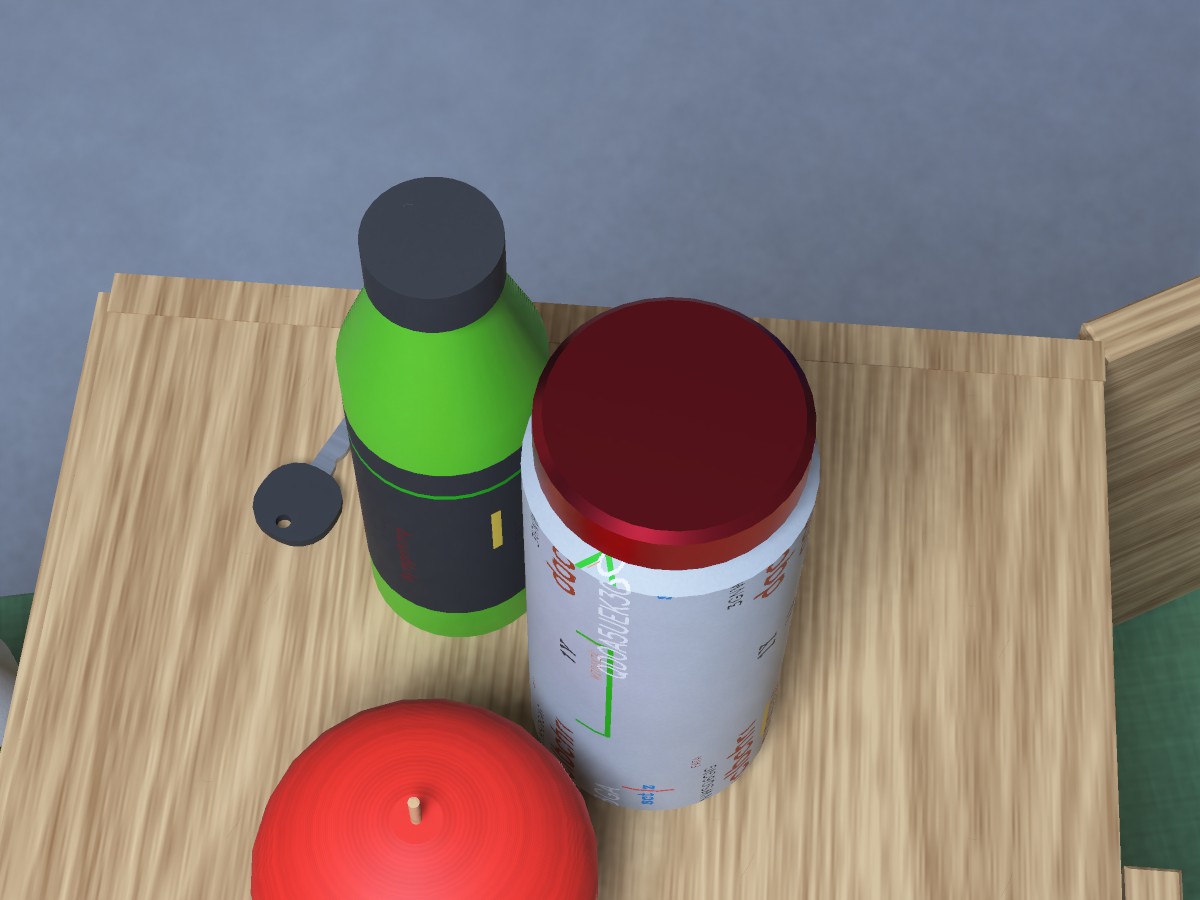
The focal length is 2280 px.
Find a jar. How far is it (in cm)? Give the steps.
Location: (664, 546)
Endpoints: (524, 554), (804, 554)
Apparent size = 804 - 524 = 280 px
Physical size ~ 5.8 cm
Depth = focal length * physical size / apparent size = 2280 * 5.8 / 280 = 47.2 cm
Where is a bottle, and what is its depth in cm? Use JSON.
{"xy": [441, 406], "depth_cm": 48.7}
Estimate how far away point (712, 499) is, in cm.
43.6
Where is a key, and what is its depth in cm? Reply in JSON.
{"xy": [303, 495], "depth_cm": 59.9}
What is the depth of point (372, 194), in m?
1.82
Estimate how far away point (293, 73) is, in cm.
188.1
